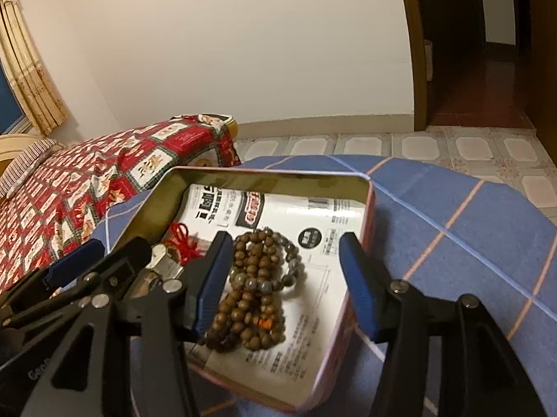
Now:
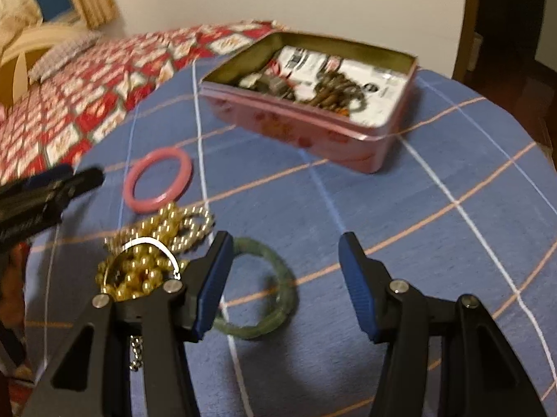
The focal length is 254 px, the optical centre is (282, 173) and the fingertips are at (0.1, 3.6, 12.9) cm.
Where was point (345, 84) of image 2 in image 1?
[269, 251]
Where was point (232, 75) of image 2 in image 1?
[143, 235]
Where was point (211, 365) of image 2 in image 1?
out of view
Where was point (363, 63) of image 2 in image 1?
[293, 195]
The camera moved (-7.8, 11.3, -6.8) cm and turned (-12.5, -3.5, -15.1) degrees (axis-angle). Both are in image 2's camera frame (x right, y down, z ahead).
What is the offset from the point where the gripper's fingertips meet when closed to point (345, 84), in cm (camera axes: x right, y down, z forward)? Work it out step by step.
Match in image 1: (269, 251)
Lens distortion: too large to triangulate
Depth by eye ≈ 24.0 cm
Right of the camera ≈ 6.4 cm
Down from the camera ≈ -9.1 cm
From the fingertips = (right, down, depth) - fingertips = (6.4, -9.1, 24.0) - (0.1, 3.6, 12.9) = (6.3, -12.7, 11.1) cm
Is that point where the fingertips would close? no
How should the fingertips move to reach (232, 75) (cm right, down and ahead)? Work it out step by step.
Match in image 1: (143, 235)
Lens distortion: too large to triangulate
Depth by eye ≈ 28.9 cm
Right of the camera ≈ -6.1 cm
Down from the camera ≈ -12.0 cm
From the fingertips = (right, down, depth) - fingertips = (-6.1, -12.0, 28.9) - (0.1, 3.6, 12.9) = (-6.2, -15.6, 16.0) cm
Is that point where the fingertips would close? no
